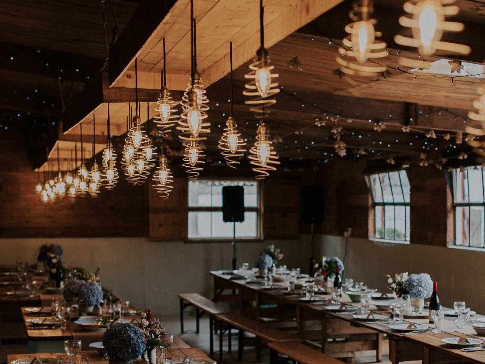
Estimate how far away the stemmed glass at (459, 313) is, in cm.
652.0
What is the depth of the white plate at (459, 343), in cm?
561.7
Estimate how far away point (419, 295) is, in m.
7.137
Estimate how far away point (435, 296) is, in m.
7.336
